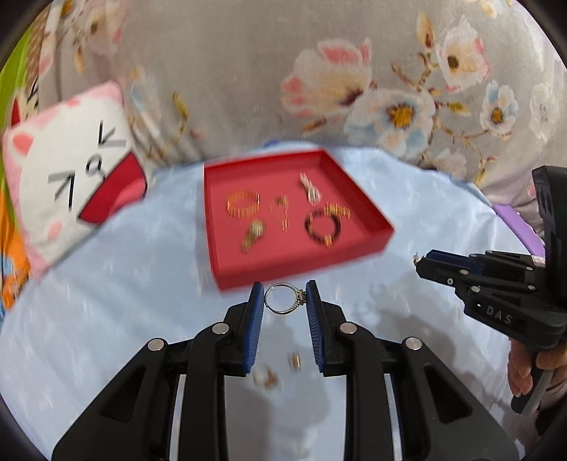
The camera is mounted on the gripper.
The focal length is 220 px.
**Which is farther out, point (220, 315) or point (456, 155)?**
Point (456, 155).

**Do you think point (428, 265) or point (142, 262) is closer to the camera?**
Point (428, 265).

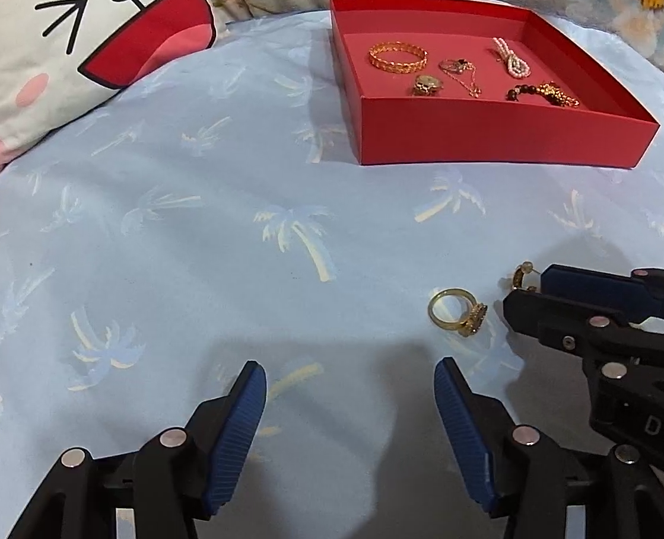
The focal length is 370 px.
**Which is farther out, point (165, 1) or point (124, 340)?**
Point (165, 1).

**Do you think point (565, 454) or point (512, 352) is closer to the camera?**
Point (565, 454).

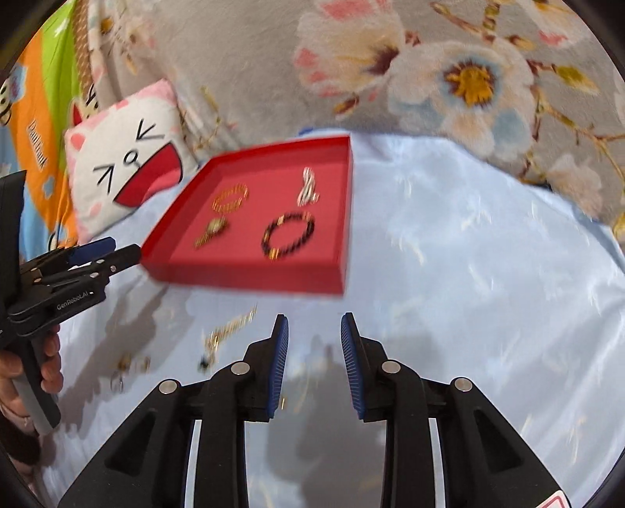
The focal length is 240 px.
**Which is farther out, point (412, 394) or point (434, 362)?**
Point (434, 362).

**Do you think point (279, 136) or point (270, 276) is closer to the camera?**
Point (270, 276).

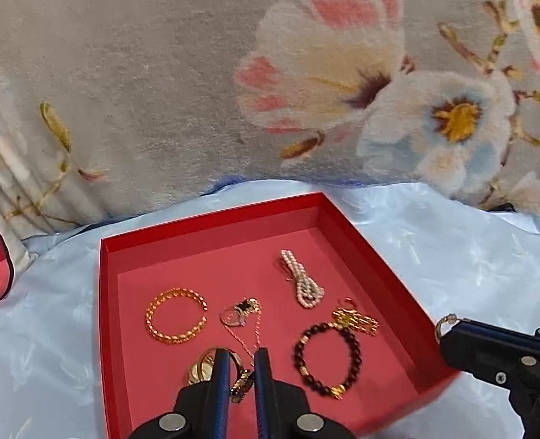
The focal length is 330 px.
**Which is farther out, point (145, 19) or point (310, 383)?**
Point (145, 19).

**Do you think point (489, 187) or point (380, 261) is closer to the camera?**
Point (380, 261).

